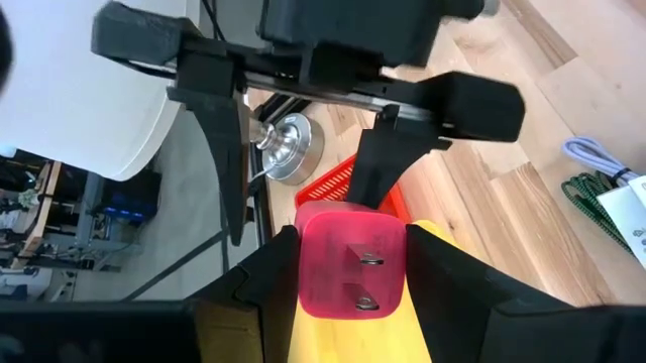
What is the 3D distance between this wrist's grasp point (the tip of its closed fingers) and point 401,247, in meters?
0.016

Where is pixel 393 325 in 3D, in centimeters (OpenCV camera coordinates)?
(8.1, 16.8, 38.9)

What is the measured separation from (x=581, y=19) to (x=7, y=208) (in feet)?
13.226

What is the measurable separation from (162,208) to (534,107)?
10.912 feet

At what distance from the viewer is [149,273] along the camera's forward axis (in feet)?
9.554

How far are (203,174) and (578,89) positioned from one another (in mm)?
2744

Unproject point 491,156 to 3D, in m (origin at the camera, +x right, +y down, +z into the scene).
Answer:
(0.186, -0.032, 0.366)

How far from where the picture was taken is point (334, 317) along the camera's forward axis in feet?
0.321

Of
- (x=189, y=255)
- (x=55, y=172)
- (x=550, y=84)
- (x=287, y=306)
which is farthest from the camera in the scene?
(x=55, y=172)

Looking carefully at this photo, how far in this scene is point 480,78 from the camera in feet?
0.472

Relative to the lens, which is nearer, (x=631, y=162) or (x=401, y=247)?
(x=401, y=247)

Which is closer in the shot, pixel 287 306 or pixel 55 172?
pixel 287 306

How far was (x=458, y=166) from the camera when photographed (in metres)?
0.388

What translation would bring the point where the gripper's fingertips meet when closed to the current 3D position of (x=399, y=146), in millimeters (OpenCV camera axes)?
(24, -37, 40)

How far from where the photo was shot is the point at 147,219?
3.226m

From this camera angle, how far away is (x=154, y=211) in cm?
316.8

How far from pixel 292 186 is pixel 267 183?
0.072 meters

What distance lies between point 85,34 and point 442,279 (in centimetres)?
34.4

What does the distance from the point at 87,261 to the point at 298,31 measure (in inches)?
158.69

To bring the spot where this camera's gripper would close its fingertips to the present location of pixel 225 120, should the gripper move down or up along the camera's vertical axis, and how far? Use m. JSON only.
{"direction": "up", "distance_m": 0.046}

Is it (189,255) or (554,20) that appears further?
(189,255)

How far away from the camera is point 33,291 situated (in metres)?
3.912

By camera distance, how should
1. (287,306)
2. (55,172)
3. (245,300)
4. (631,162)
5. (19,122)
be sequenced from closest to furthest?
(245,300) < (287,306) < (631,162) < (19,122) < (55,172)

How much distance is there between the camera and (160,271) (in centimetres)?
277.3

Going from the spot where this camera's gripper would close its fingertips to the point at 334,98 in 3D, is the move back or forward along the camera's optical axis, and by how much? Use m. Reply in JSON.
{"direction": "forward", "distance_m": 0.048}

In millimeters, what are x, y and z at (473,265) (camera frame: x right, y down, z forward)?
(34, 19, 75)

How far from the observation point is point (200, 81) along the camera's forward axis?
0.133 meters
